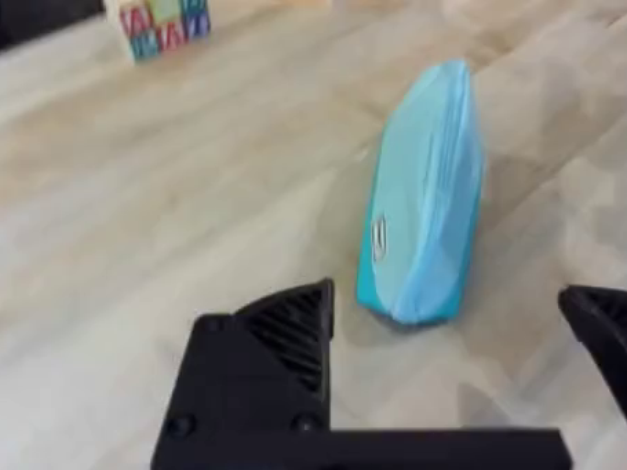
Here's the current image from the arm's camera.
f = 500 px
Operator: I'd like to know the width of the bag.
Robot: About 7.6 centimetres.
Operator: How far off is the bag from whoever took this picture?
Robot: About 30.5 centimetres.
